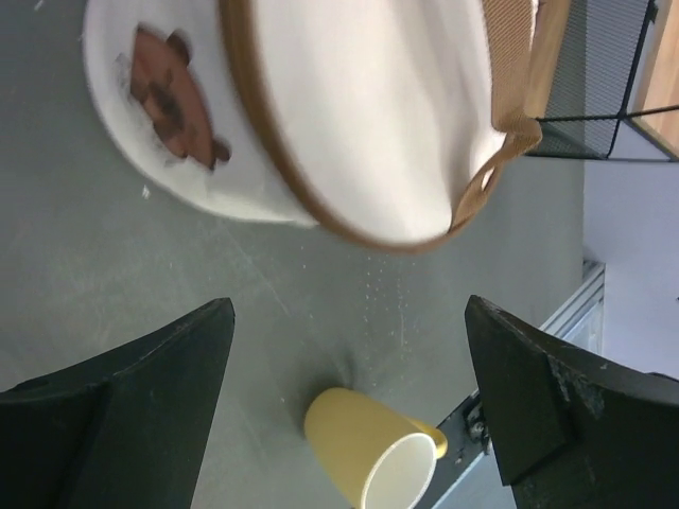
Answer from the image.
Question: Which has the larger distance to the camera, the bag at (360, 105) or the spot at pixel (649, 128)?
1. the bag at (360, 105)
2. the spot at pixel (649, 128)
Answer: 2

Question: What distance separates the spot at pixel (266, 269) from the camera?
1. 23.3cm
2. 16.7cm
3. 32.7cm
4. 45.8cm
Answer: 3

Question: So how far is the spot at pixel (52, 361) from the spot at pixel (90, 453)?
1. 46.4cm
2. 22.8cm
Answer: 2

